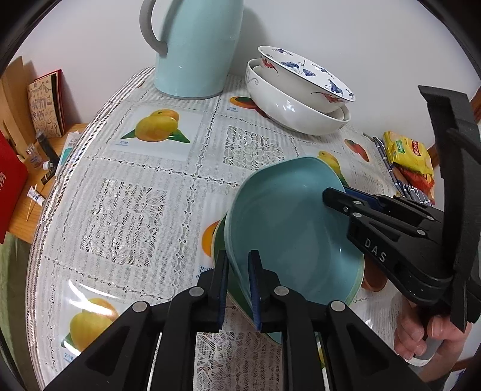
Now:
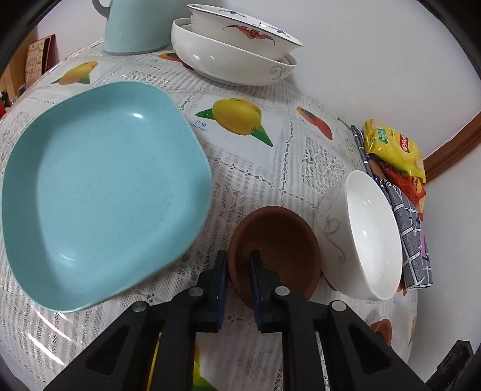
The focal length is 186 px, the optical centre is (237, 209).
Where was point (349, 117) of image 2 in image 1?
[370, 128]
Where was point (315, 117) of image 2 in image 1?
[355, 143]
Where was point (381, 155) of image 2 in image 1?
[401, 162]
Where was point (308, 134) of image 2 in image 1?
[358, 165]
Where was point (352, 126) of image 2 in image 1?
[374, 138]
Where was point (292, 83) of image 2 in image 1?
hidden
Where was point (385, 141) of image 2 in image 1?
[403, 151]
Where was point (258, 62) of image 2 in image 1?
[335, 123]
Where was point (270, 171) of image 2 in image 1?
hidden
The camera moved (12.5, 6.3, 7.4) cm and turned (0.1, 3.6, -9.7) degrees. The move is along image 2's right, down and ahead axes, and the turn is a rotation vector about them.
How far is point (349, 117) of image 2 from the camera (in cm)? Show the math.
Match in image 1: (370, 128)
Lens distortion: too large to triangulate
Estimated depth ≈ 35.6 cm
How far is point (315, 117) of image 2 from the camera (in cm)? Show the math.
Match in image 1: (355, 143)
Lens distortion: too large to triangulate
Estimated depth ≈ 28.4 cm
